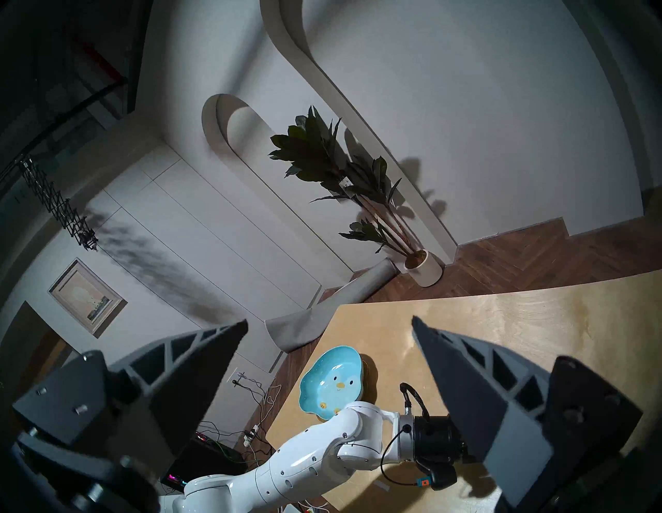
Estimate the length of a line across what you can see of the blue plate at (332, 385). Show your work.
Real span ≈ 22.6 cm
Opposite edges: (299, 404), (361, 363)
Span in the image = √((361 - 299)² + (404 - 363)²) = 74 px
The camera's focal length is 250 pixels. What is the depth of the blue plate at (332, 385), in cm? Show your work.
Depth = focal length · real span / span in the image = 250 · 22.6 / 74 = 76.4 cm
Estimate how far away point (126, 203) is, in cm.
210.8
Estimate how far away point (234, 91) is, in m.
1.653
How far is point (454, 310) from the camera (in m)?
0.657
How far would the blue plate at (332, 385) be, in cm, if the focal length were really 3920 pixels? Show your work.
Depth = focal length · real span / span in the image = 3920 · 22.6 / 74 = 1197.2 cm
